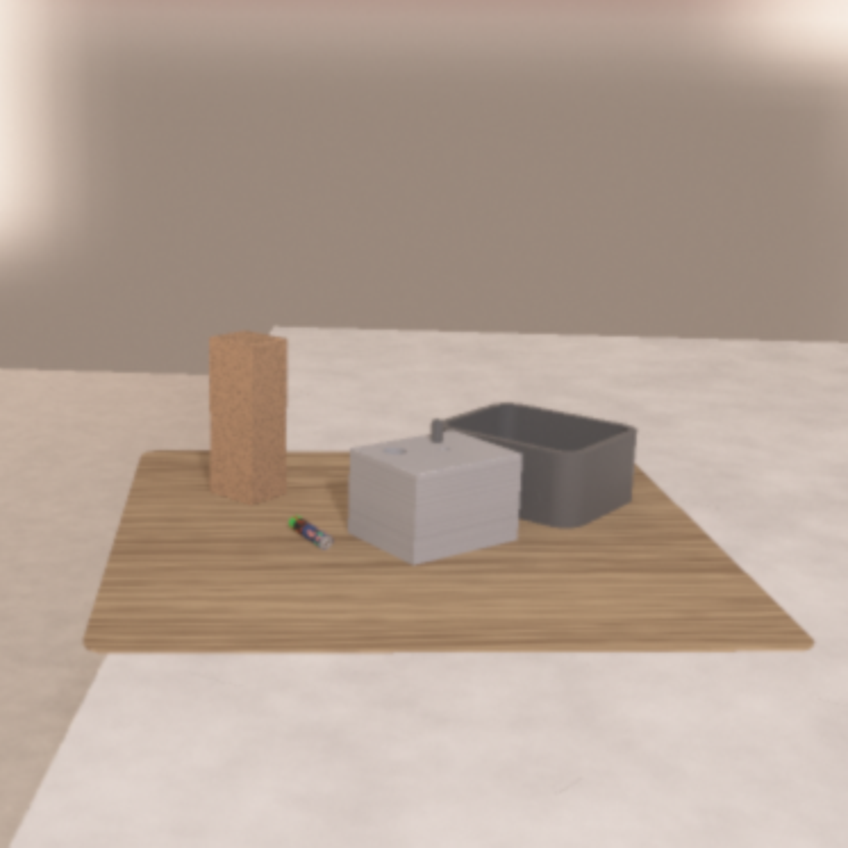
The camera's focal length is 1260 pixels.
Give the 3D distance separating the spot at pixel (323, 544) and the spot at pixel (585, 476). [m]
Approximately 0.19 m.

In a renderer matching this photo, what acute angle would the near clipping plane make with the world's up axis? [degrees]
Approximately 15°.

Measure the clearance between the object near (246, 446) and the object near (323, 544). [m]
Approximately 0.06 m.

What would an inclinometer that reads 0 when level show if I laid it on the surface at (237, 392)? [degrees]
Approximately 90°.

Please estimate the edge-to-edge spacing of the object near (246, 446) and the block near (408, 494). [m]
Approximately 0.09 m.

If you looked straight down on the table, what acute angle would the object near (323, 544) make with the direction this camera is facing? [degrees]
Approximately 34°.

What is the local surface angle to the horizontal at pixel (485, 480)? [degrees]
Approximately 90°.

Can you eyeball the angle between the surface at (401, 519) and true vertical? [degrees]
Approximately 0°.

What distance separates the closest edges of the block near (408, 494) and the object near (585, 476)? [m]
Approximately 0.02 m.

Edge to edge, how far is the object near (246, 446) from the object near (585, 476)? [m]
Approximately 0.11 m.

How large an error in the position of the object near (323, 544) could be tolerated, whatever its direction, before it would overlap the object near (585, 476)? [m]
Approximately 0.13 m.

